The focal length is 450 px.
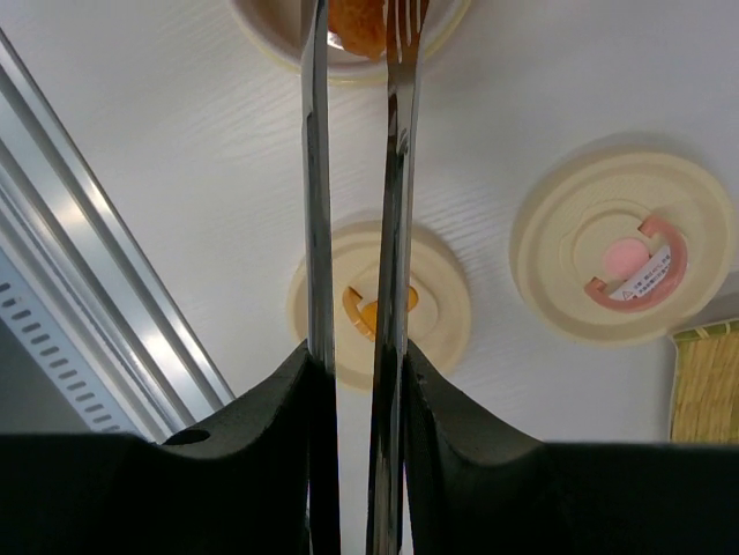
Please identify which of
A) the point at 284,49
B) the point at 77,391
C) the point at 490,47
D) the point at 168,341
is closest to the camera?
the point at 284,49

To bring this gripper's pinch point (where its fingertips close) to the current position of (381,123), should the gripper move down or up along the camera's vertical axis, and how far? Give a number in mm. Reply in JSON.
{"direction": "up", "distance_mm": 108}

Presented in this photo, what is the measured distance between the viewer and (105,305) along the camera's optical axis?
12.45 inches

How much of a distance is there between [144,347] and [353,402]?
158mm

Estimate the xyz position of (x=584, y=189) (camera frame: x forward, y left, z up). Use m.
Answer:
(0.236, -0.113, 0.049)

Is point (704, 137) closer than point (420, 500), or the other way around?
point (420, 500)

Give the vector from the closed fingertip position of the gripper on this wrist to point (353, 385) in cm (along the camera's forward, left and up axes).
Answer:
(15.7, 0.7, -5.0)

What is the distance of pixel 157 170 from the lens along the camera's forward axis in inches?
10.79

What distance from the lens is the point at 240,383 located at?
1.094 feet

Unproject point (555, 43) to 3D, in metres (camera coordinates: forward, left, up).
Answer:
(0.225, -0.094, 0.120)

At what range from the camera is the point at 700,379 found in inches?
10.49

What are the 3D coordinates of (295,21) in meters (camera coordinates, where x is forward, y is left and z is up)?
(0.221, 0.037, 0.128)

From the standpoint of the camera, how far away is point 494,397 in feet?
1.033

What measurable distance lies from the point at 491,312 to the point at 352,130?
0.141 m

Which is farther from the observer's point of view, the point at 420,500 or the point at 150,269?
the point at 150,269

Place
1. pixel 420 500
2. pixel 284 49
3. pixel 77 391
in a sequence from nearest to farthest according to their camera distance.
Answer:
pixel 420 500, pixel 284 49, pixel 77 391

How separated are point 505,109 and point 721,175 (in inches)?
4.84

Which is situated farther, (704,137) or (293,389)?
(704,137)

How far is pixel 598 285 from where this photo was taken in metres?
0.256

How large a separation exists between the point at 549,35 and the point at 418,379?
0.673 feet

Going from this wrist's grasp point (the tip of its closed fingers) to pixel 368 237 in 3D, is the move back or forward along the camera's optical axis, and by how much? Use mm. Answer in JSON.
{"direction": "forward", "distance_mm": 113}

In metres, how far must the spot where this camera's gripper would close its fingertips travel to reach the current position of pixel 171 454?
0.111

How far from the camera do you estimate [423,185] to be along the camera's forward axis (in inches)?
10.28

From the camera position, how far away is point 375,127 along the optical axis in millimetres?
251

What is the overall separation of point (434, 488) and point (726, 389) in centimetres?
29.7

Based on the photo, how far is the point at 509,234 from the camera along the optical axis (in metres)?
0.267

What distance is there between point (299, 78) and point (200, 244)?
0.121 metres
